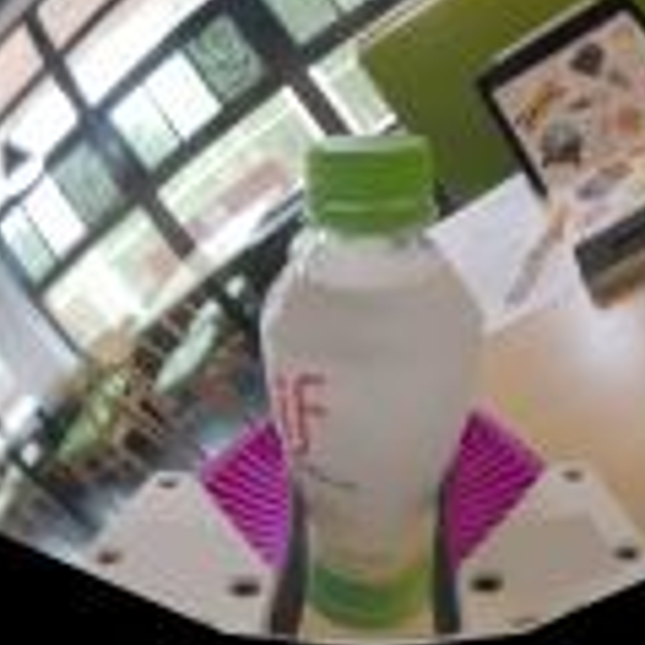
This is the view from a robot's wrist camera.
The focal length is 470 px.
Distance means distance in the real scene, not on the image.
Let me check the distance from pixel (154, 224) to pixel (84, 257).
0.66m
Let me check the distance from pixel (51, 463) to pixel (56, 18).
3.31m
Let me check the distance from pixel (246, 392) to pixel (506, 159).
2.11m
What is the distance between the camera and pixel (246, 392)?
2.77m
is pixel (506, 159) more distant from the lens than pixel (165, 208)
No
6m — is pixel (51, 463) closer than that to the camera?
Yes
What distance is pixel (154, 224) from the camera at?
3.19m
